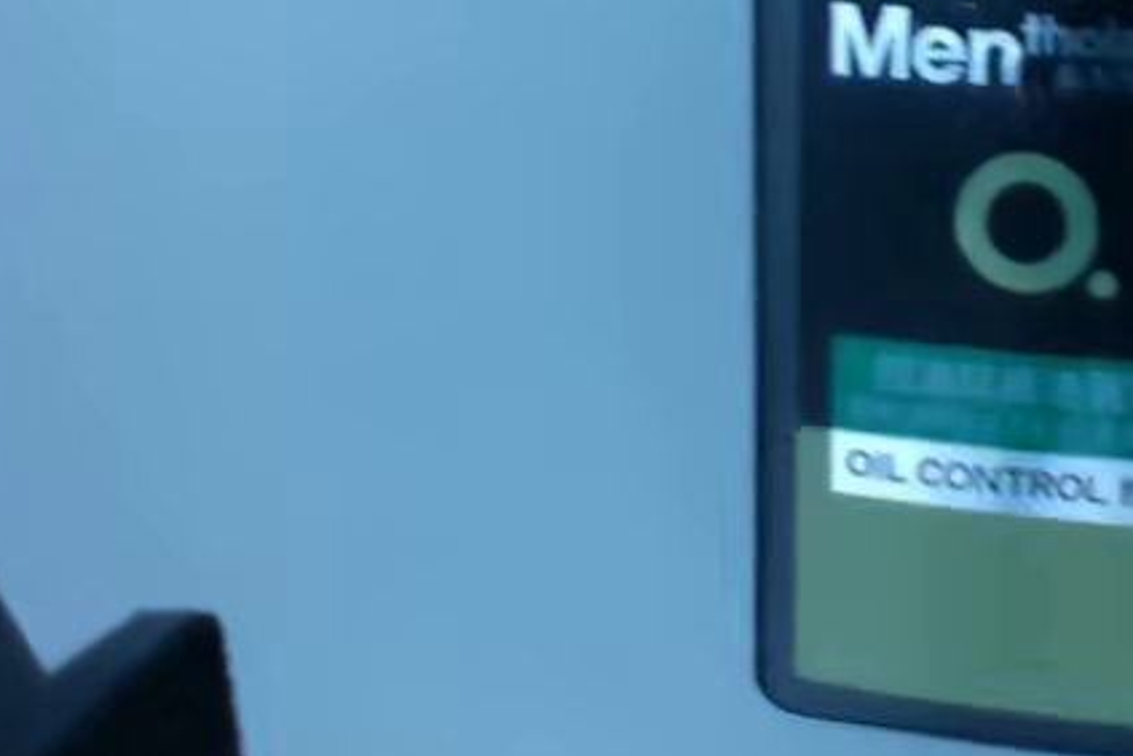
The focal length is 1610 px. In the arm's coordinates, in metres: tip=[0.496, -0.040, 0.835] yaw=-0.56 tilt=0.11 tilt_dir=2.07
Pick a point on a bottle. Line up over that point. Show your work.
Bottle: pixel (1032, 312)
Where the gripper would land: (889, 351)
Error right in the image ≈ 0.015 m
Error up in the image ≈ 0.006 m
Image right, in the arm's axes = (cos(yaw), sin(yaw)) = (cos(-0.56), sin(-0.56)) = (0.847, -0.531)
Image up, in the arm's axes = (-sin(yaw), cos(yaw)) = (0.531, 0.847)
Move = error right × image right + error up × image up = 0.015 × (0.847, -0.531) + 0.006 × (0.531, 0.847) = (0.016, -0.003) m
Goal = tip + move = (0.496, -0.040) + (0.016, -0.003) = (0.512, -0.043) m
Length of the move = √(0.016² + (-0.003)²) = 0.016 m
Already lined up (within 0.02 m)? 0.016 < 0.02, so yes
